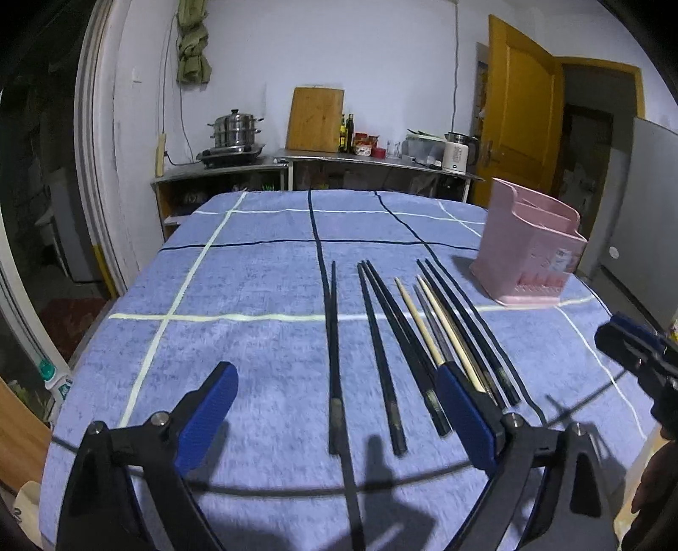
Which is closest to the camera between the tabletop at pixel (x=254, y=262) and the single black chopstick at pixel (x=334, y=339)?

The single black chopstick.

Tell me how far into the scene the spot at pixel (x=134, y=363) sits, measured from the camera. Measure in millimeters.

About 169 mm.

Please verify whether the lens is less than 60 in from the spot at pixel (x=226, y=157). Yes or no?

Yes.

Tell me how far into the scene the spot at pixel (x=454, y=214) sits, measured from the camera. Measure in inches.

About 22.1 in.

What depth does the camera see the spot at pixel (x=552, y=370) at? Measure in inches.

About 7.3 in.

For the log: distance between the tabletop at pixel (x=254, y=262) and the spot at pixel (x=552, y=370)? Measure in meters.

About 0.362 m.

